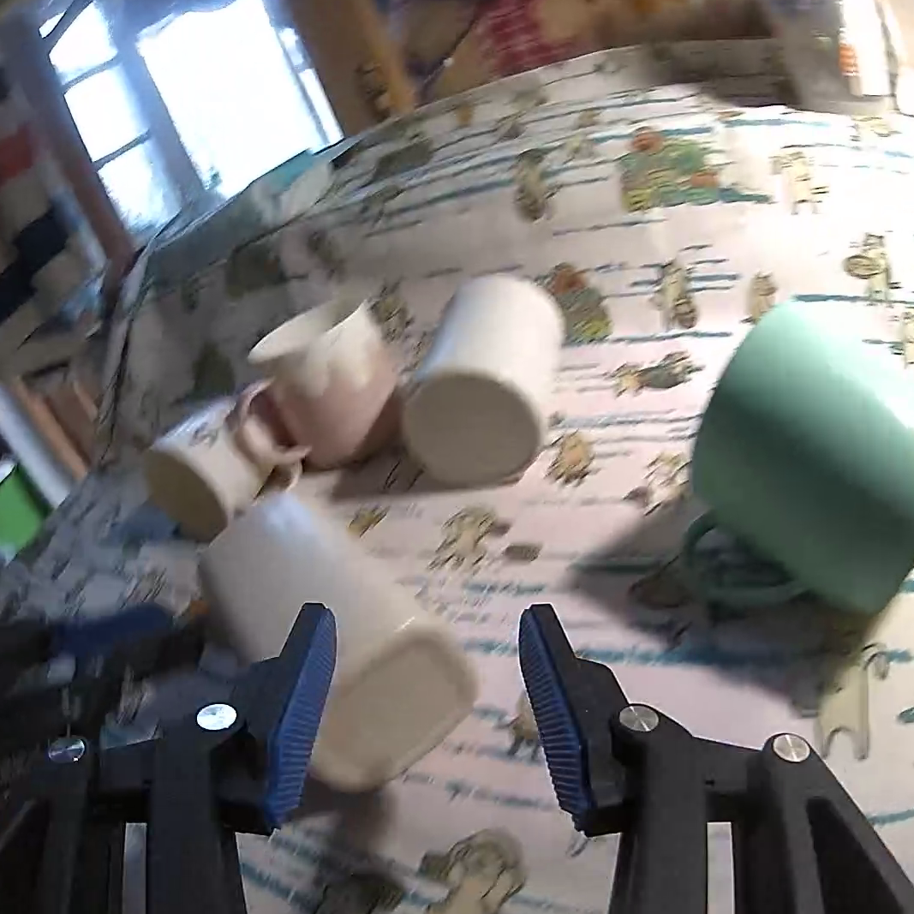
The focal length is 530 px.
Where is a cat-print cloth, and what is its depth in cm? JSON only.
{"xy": [678, 210], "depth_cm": 30.0}
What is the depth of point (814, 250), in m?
0.263
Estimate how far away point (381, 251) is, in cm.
41.2
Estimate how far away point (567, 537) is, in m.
0.235
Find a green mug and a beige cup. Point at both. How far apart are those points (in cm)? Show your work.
Green mug: pixel (830, 462), depth ≈ 12.3 cm
Beige cup: pixel (331, 368), depth ≈ 30.9 cm
Difference across the image ≈ 18.9 cm
Depth difference = 30.9 − 12.3 = 18.6 cm
Total distance = √(difference across the image² + depth difference²) = √(18.9² + 18.6²) = 26.5 cm
